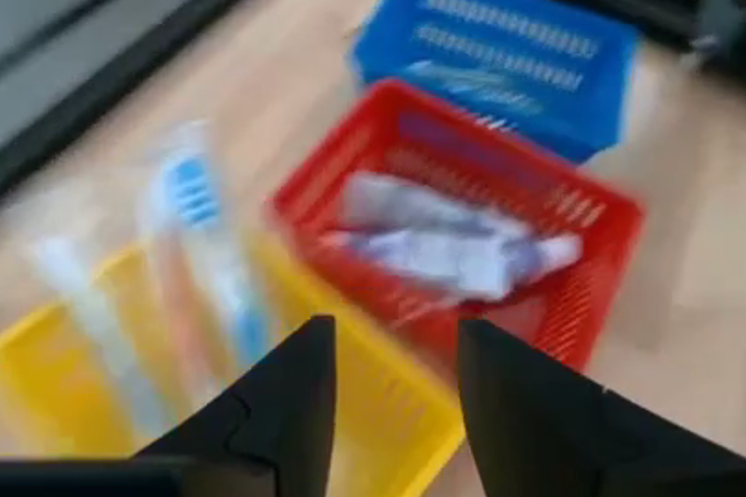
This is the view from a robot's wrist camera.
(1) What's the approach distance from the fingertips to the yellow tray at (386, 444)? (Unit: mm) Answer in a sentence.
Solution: Depth-wise, along the approach, the yellow tray at (386, 444) lies in front of the fingers by 110 millimetres.
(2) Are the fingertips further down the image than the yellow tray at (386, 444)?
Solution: No.
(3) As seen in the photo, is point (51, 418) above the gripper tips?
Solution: No.
